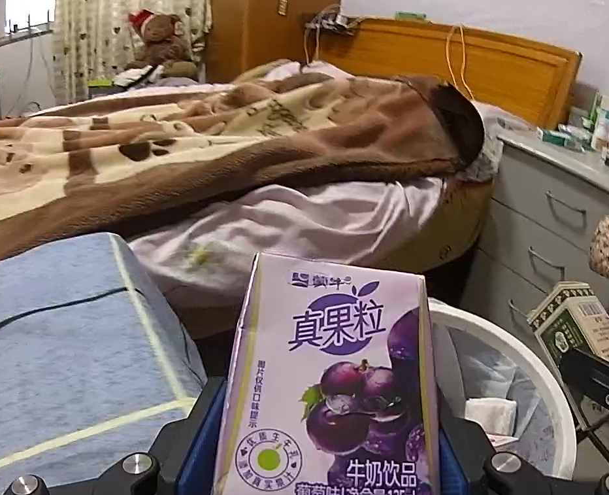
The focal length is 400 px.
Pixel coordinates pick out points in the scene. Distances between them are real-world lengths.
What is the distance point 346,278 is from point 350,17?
200.2 cm

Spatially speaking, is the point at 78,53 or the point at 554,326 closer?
the point at 554,326

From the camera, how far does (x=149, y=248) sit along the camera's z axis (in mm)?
557

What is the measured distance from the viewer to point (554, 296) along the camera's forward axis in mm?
168

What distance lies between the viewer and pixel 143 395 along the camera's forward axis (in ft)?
0.85

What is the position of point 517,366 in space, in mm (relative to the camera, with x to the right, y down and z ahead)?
(185, 101, 303)

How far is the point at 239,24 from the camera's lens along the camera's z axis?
6.130 feet

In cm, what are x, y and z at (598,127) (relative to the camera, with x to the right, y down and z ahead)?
(74.5, -32.9, 79.5)

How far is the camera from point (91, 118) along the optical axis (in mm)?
1215

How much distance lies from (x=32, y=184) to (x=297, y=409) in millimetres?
890

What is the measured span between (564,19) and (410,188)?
0.90m

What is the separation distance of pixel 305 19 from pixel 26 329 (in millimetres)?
2083

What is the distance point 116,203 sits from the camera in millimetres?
550

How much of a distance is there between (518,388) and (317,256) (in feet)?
1.34

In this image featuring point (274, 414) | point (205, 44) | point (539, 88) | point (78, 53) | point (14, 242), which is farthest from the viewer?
point (205, 44)

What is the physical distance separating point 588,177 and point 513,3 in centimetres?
88.3

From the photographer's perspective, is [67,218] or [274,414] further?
[67,218]

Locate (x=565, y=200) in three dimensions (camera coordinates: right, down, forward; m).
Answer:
(0.525, -0.106, 0.688)

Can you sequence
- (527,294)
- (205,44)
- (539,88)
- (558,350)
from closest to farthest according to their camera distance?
(558,350) → (527,294) → (539,88) → (205,44)

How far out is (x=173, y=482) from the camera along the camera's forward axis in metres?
0.07

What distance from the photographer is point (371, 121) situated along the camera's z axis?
88.4 cm

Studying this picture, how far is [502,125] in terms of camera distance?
0.96 metres

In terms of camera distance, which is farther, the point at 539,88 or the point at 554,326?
the point at 539,88
